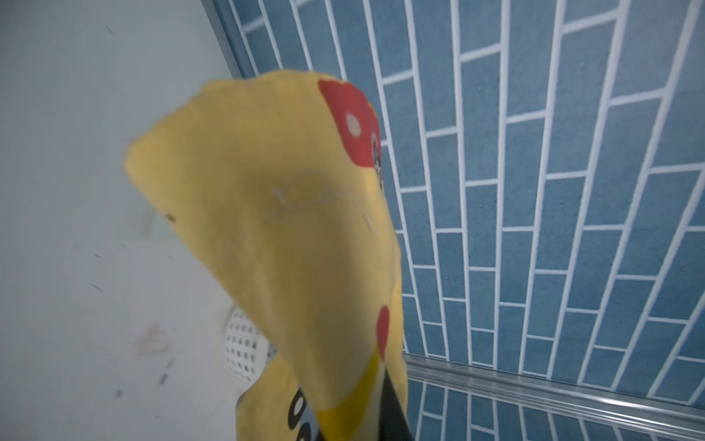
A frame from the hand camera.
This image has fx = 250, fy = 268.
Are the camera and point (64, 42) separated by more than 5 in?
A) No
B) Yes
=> B
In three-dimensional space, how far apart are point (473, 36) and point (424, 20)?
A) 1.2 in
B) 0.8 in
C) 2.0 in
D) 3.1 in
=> C
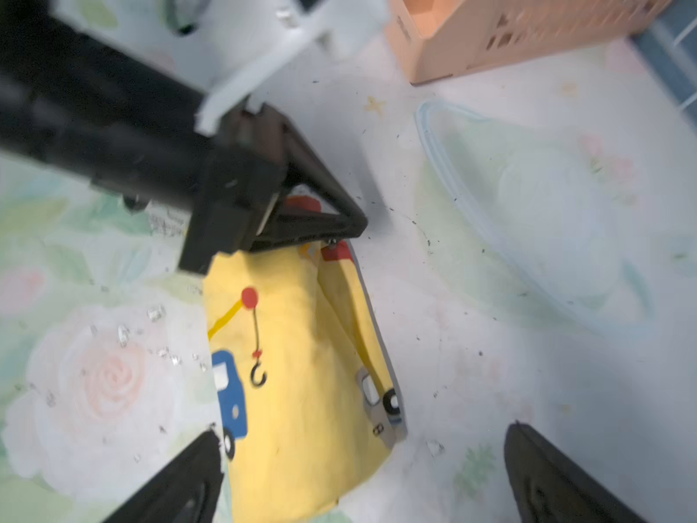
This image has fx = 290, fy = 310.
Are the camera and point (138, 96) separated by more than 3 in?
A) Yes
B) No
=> A
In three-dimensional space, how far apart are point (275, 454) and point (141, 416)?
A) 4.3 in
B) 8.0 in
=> A
